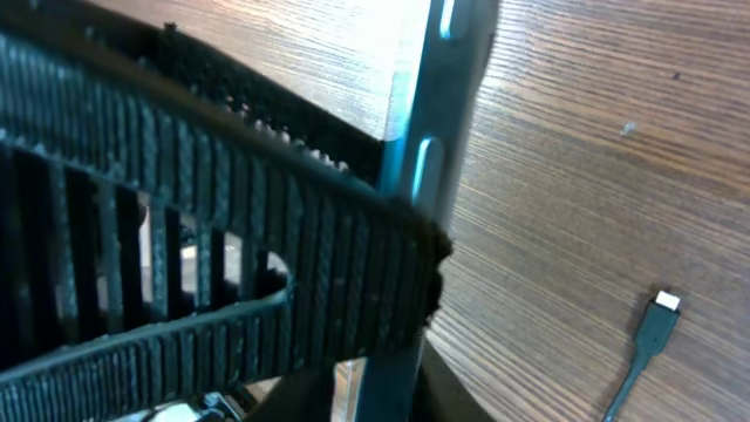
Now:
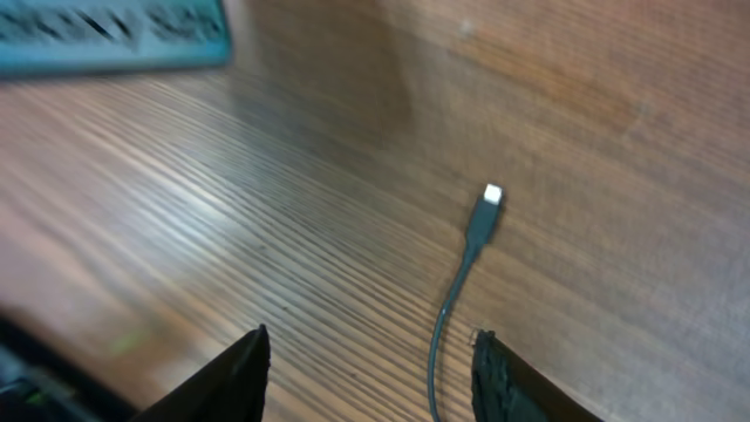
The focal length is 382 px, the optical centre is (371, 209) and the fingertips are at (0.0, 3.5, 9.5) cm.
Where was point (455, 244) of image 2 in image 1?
[620, 346]
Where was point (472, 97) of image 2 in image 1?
[638, 194]
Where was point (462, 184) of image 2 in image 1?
[627, 284]
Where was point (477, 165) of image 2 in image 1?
[645, 266]
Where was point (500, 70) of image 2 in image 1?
[672, 166]
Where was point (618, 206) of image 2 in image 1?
out of view
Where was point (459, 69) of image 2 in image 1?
[620, 166]
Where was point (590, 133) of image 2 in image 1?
out of view
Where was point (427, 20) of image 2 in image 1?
[582, 119]
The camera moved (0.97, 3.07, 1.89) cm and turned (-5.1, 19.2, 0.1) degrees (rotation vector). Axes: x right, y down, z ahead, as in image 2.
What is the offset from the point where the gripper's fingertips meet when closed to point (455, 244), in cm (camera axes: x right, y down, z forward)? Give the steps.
Same point in image 1: (620, 346)
Lens distortion: small
Corrected for the turn = (620, 346) rotated by (5.1, -19.2, -0.1) degrees = (462, 293)
Parallax in y = 293 - 244 = 49 px
Pixels from centre = 293 - 209 = 84 px
Depth = (focal length * move down - pixels from centre * move ahead) / parallax = (382 * 3.07 - 84 * 1.89) / 49 = (1172.74 - 158.76) / 49 = 1013.98 / 49 = 20.7 cm
Right of the camera = (x - centre x) * depth / focal length = (455 - 371) * 20.7 / 382 = 4.6 cm
Down from the camera = (y - centre y) * depth / focal length = (244 - 209) * 20.7 / 382 = 1.9 cm
Offset = (right, down, depth) - fingertips = (4.6, 1.9, 20.7) - (0.0, 3.5, 9.5) = (4.6, -1.6, 11.2) cm
Between the fingers? no
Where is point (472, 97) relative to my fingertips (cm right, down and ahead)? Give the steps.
Same point in image 1: (638, 194)
Lens distortion: small
Corrected for the turn = (638, 194) rotated by (5.1, -19.2, -0.1) degrees = (480, 164)
Parallax in y = 164 - 97 = 67 px
Pixels from centre = 164 - 209 = -45 px
Depth = (focal length * move down - pixels from centre * move ahead) / parallax = (382 * 3.07 - (-45) * 1.89) / 67 = (1172.74 - (-85.05)) / 67 = 1257.79 / 67 = 18.8 cm
Right of the camera = (x - centre x) * depth / focal length = (472 - 371) * 18.8 / 382 = 5.0 cm
Down from the camera = (y - centre y) * depth / focal length = (97 - 209) * 18.8 / 382 = -5.5 cm
Offset = (right, down, depth) - fingertips = (5.0, -5.5, 18.8) - (0.0, 3.5, 9.5) = (5.0, -9.0, 9.3) cm
Between the fingers? no
